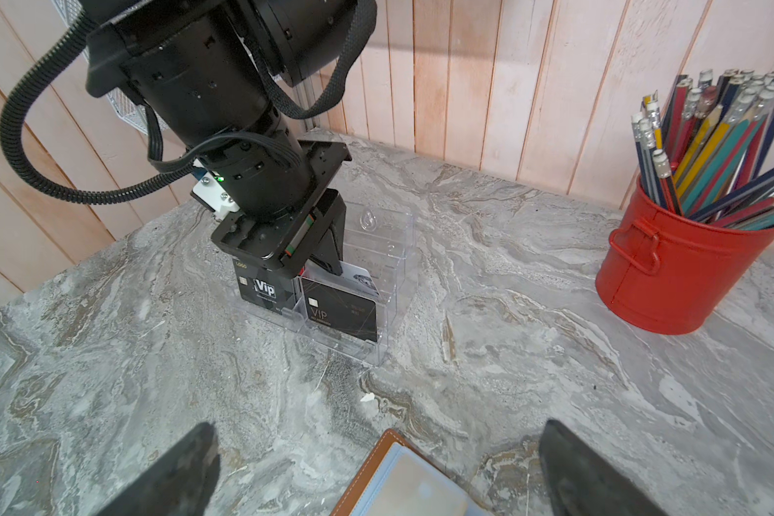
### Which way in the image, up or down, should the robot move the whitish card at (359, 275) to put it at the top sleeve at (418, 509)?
Down

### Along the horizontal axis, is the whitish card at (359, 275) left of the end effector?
Yes

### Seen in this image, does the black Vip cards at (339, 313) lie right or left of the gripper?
Left

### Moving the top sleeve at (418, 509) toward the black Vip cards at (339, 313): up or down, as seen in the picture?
Up

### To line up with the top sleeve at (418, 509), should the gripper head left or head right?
Right

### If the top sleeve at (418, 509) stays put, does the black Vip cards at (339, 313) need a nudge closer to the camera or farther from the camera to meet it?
Closer

